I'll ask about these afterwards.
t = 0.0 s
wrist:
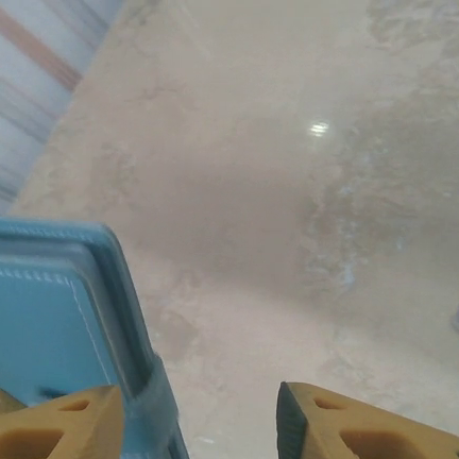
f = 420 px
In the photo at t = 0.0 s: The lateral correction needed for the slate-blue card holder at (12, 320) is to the left.
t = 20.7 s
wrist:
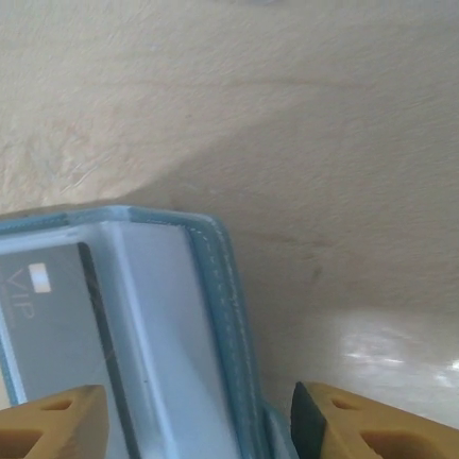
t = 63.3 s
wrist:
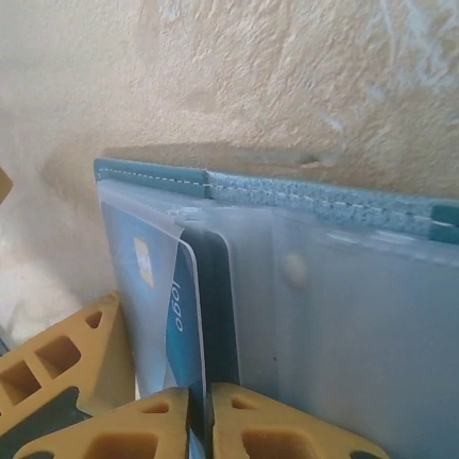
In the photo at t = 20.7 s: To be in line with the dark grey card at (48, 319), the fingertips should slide 58 millimeters to the left.
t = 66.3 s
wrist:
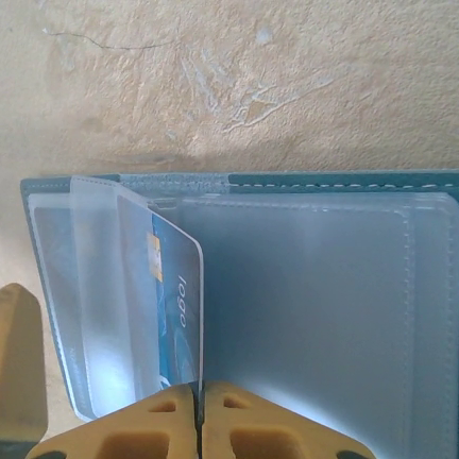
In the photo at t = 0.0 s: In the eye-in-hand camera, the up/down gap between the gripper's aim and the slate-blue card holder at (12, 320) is 9 millimeters up.
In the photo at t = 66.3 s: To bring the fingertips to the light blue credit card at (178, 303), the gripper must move 6 millimeters to the left, 13 millimeters up and 21 millimeters forward.
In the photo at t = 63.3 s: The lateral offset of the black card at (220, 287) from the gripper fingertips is 4 millimeters to the right.
